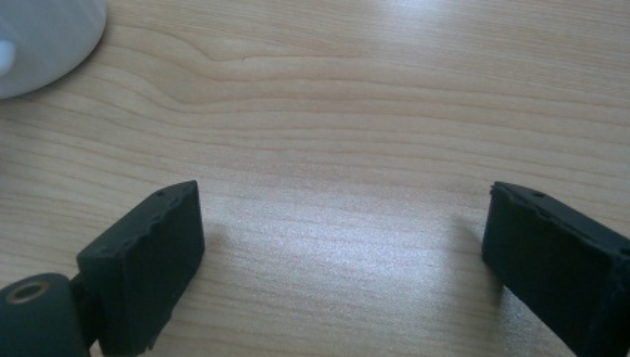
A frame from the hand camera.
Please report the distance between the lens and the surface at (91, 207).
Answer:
approx. 0.107 metres
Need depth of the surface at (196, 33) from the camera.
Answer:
approx. 0.146 metres
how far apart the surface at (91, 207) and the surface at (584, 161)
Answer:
approx. 0.173 metres
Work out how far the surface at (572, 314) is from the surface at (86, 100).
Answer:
approx. 0.166 metres
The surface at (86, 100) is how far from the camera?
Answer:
approx. 0.128 metres
